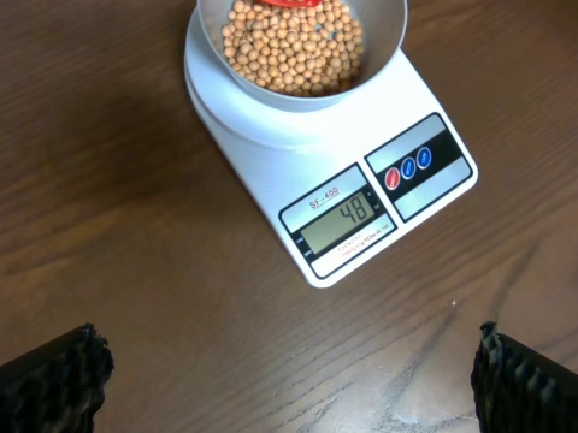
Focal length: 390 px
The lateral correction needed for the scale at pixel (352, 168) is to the right.
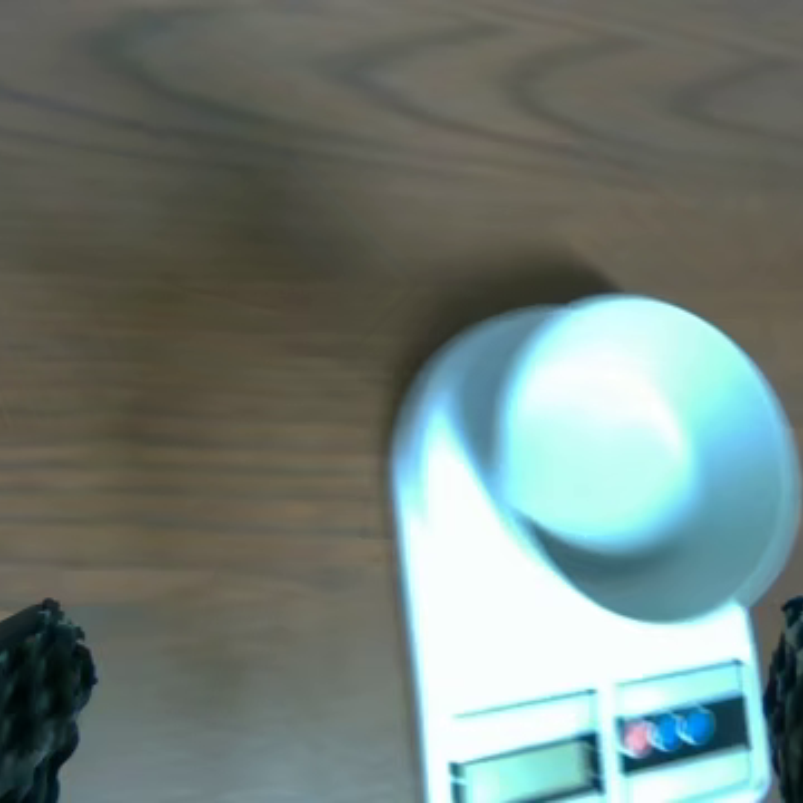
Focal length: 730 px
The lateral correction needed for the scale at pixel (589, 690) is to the right.
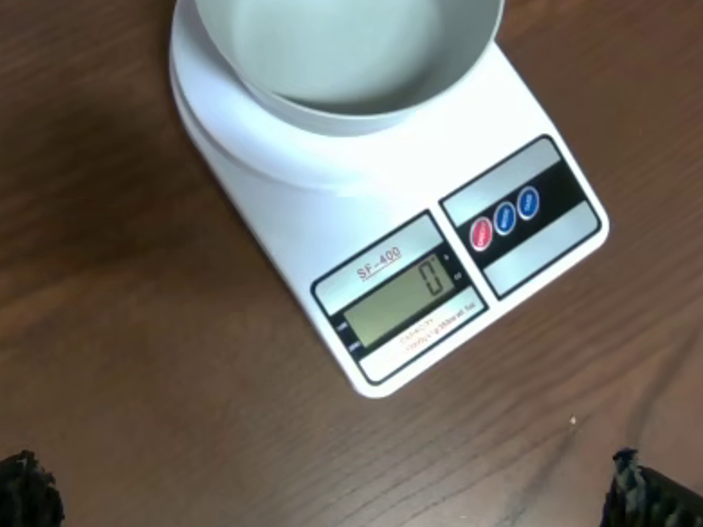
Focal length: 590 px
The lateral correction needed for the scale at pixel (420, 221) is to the right.
